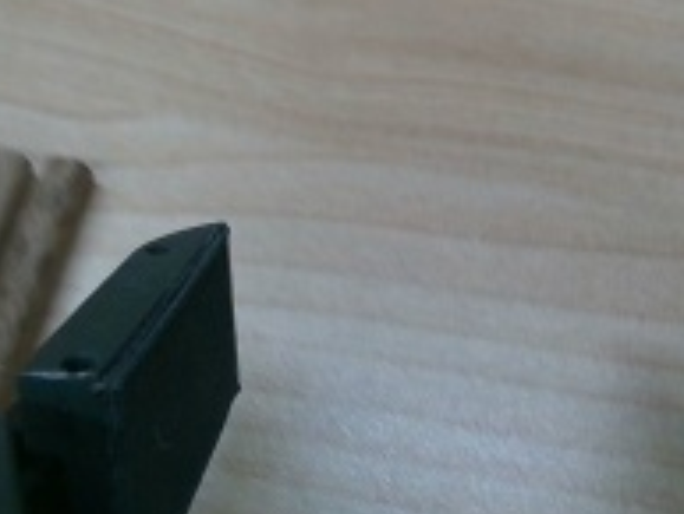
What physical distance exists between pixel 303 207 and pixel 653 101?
2.65 inches

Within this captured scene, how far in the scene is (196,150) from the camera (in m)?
0.14

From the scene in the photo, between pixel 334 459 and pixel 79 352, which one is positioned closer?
pixel 79 352

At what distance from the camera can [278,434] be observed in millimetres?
115

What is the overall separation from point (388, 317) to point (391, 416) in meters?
0.02

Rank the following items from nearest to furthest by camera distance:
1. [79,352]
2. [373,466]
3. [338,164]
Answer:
[79,352] → [373,466] → [338,164]

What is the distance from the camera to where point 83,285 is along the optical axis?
12.6 centimetres

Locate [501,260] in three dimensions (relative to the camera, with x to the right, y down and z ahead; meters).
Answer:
(0.026, 0.001, 0.124)

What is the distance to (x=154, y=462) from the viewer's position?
0.240 feet

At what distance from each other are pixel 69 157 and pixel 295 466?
6.7 cm

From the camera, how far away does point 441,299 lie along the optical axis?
12.2 centimetres

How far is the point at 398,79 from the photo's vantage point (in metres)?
0.14

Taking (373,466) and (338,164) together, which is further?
(338,164)

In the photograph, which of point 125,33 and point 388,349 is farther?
point 125,33

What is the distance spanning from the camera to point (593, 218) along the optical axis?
0.13 metres

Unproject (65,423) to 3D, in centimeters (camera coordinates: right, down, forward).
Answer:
(-2.2, 1.4, 6.7)

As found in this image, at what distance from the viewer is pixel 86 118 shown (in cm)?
14.1

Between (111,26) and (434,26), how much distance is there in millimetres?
62

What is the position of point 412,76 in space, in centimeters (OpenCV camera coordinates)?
(1.3, -3.4, 14.1)

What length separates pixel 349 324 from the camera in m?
0.12

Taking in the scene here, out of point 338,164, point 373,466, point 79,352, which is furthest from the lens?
point 338,164
